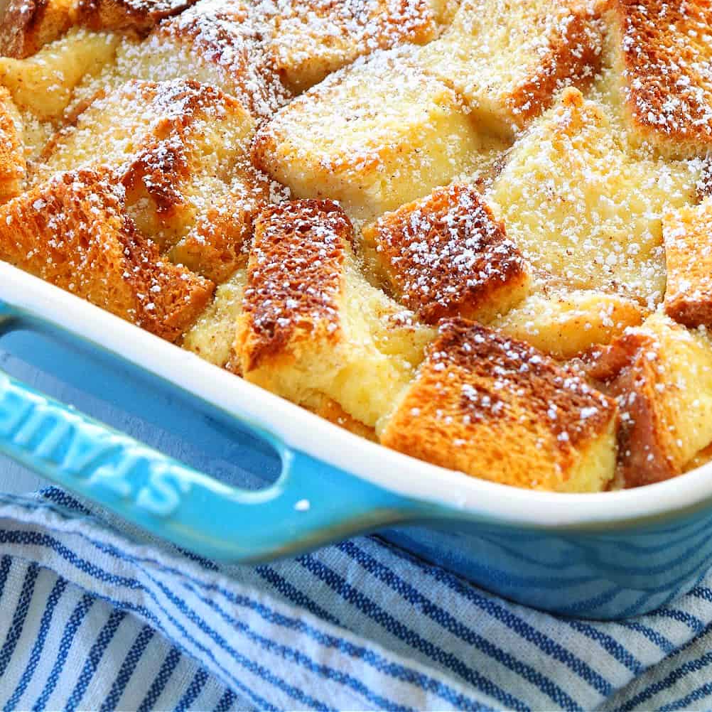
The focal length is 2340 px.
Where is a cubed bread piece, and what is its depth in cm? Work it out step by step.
Position in the image: (504, 414)
Edge pixels: (409, 386), (614, 448)
Size in the image = sqrt((614 - 409)**2 + (448 - 386)**2) = 214 px
Real size ~ 3.7 cm
Depth = focal length * real size / size in the image = 2340 * 3.7 / 214 = 40.5 cm
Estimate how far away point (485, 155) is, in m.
0.458
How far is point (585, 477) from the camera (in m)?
0.404
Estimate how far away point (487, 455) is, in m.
0.398
